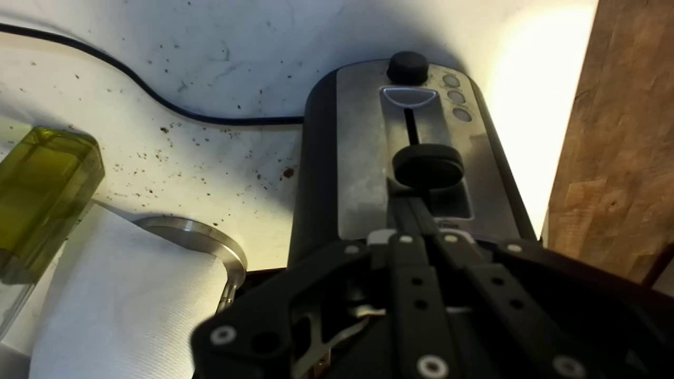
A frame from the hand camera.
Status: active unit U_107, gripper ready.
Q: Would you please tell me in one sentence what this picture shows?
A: It shows a dark gripper at the lever end of a black and silver toaster on a messy light-coloured counter.
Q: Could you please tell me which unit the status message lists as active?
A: U_107
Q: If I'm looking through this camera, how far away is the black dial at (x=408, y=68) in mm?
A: 264 mm
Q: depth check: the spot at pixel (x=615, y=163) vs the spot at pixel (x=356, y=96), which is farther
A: The spot at pixel (x=615, y=163)
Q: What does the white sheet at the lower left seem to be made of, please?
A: Paper, like a paper towel
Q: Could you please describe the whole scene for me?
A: A black and silver toaster stands on a light, crumb-strewn countertop, with a dark gripper reaching toward its lever. To the left are a black cord, a container of yellow-green liquid, and some white paper towel beside a curved metal piece. A brown wooden surface is visible on the right.
